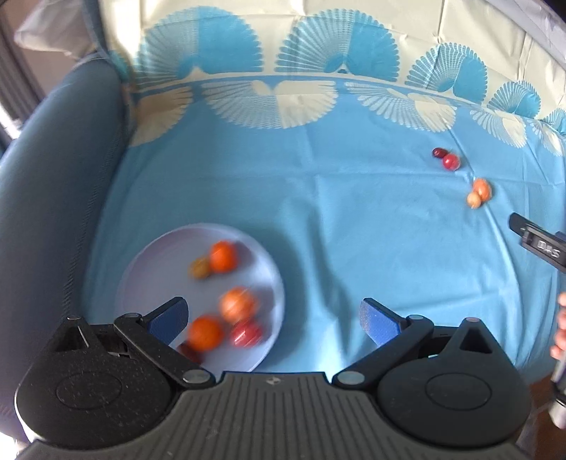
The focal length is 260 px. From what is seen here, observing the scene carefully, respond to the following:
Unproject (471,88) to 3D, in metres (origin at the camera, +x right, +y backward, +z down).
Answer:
(0.502, -0.455, -0.379)

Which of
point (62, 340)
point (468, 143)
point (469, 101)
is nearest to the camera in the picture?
point (62, 340)

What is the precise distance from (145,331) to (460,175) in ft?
1.639

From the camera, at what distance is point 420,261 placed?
0.313 m

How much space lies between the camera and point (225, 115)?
44.7cm

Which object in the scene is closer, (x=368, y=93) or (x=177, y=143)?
(x=177, y=143)

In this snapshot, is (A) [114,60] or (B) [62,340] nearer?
(B) [62,340]

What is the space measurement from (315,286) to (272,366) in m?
0.104

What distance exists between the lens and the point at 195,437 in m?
0.039

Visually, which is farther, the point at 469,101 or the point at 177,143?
the point at 469,101

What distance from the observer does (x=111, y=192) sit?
375 mm

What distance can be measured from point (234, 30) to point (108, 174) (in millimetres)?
348

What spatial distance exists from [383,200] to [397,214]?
1.16 inches

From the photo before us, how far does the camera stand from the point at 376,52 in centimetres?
42.3

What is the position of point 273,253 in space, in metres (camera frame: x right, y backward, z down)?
(-0.003, -0.325, 0.021)

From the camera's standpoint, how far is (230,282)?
0.985ft

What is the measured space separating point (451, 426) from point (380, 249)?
12.01 inches

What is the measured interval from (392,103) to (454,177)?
0.674ft

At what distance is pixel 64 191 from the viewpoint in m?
0.274

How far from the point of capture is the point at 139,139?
0.434 meters

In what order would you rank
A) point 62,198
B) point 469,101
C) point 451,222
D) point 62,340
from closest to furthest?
point 62,340 < point 62,198 < point 451,222 < point 469,101

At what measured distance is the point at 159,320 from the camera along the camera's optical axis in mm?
101

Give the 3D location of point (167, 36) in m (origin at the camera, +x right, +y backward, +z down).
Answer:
(-0.205, -0.361, -0.377)
